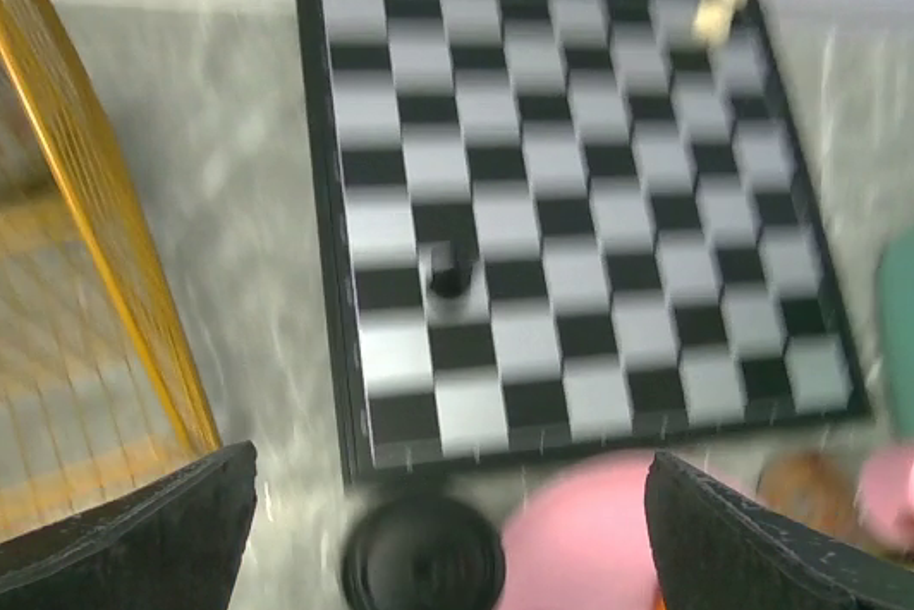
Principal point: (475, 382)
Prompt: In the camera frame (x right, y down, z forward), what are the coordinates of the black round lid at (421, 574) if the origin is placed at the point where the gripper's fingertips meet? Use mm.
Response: -13, 52, 93

